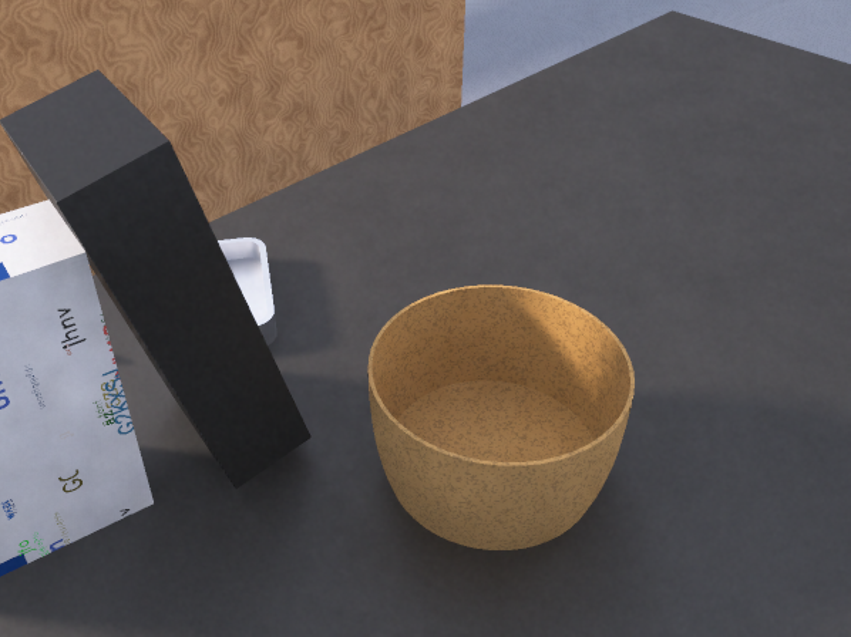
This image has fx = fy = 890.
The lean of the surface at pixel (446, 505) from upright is 6 degrees.
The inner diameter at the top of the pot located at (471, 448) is 5.0 in.
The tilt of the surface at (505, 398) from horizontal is 0 degrees.
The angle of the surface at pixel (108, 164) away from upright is 77 degrees.
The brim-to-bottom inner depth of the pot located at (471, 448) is 2.6 in.
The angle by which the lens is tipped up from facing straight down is 50 degrees.
